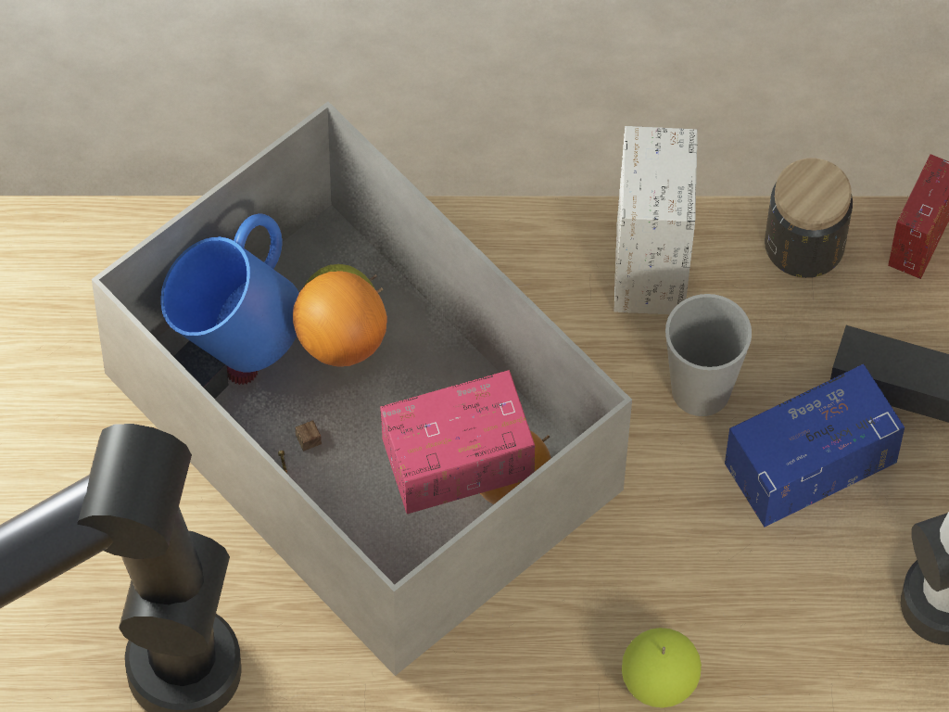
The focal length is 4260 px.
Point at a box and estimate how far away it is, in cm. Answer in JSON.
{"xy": [655, 219], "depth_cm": 357.2}
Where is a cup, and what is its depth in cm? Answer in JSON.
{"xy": [705, 351], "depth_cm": 367.6}
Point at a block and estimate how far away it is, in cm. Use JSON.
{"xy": [308, 435], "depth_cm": 364.0}
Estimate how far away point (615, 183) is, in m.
4.438
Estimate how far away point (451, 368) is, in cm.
369.0
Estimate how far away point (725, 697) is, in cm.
355.3
